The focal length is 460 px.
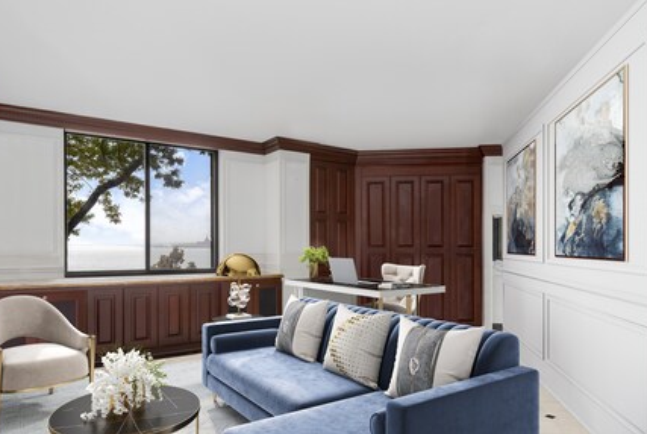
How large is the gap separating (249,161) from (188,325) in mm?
2408

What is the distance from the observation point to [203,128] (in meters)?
5.82

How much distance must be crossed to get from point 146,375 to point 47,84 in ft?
10.3

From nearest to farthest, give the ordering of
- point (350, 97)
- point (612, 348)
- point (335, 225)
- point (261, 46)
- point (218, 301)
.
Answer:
point (612, 348), point (261, 46), point (350, 97), point (218, 301), point (335, 225)

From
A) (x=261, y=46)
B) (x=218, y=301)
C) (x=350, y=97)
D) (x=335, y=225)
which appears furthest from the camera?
(x=335, y=225)

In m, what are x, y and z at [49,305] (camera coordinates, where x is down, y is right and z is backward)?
(0.80, -2.46, -4.03)

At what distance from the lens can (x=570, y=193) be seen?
3.83 meters

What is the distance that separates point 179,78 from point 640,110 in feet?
11.5

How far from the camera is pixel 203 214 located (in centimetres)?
627

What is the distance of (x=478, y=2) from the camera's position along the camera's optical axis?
2890 millimetres

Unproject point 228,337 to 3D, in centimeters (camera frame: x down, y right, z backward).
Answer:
(100, -79, -368)

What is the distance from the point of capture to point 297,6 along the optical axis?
295 centimetres

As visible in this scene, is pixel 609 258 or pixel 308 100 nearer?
pixel 609 258

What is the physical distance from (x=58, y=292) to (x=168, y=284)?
1148mm

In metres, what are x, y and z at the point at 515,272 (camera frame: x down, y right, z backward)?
(0.68, 2.34, -5.52)

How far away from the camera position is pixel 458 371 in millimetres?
2325

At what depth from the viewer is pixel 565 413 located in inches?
143

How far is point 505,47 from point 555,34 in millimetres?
345

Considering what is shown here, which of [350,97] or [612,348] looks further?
[350,97]

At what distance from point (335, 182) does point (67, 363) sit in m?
4.47

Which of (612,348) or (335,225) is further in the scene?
(335,225)

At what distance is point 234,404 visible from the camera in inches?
125

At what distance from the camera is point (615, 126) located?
309cm
